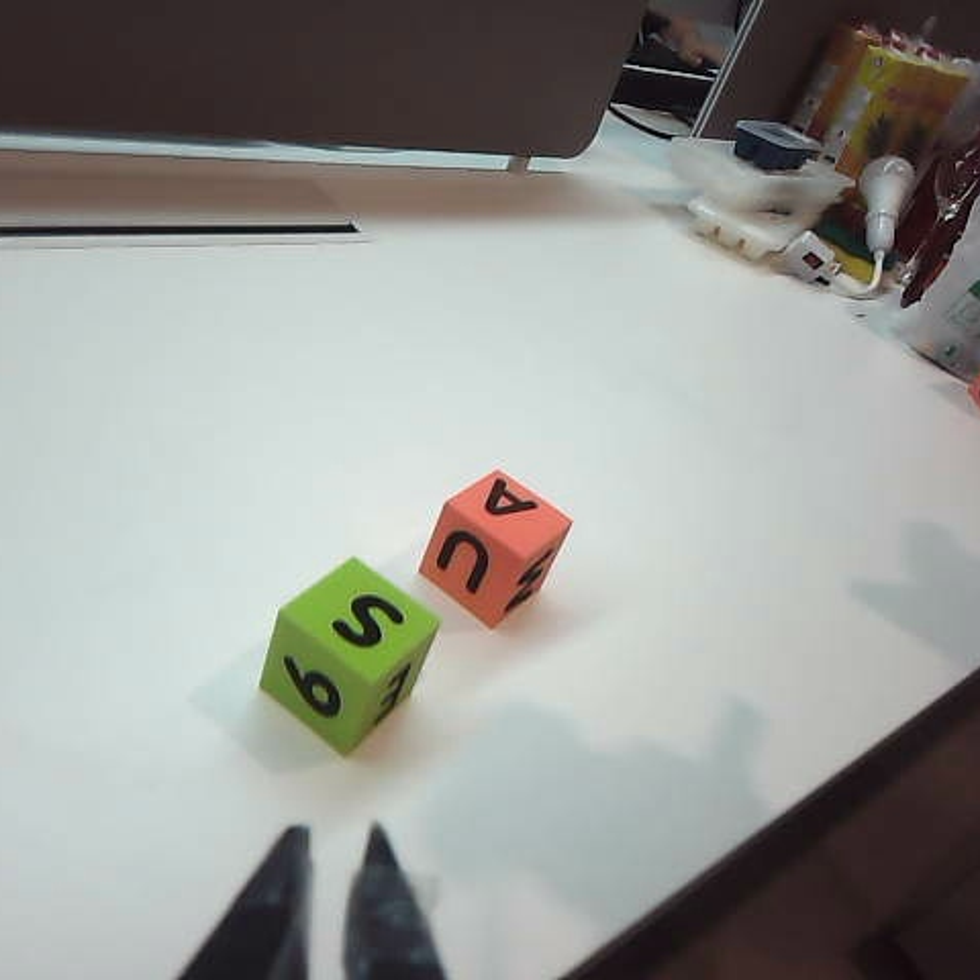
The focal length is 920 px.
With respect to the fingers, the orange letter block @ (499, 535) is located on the right.
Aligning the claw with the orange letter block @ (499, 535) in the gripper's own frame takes 0.041m to the right and 0.156m down.
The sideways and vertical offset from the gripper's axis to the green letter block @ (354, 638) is 0.022m to the left and 0.149m down.
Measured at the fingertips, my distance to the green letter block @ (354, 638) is 0.273m.
